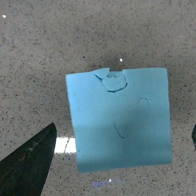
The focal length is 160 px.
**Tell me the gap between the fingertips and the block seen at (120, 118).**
About 0.5 in.

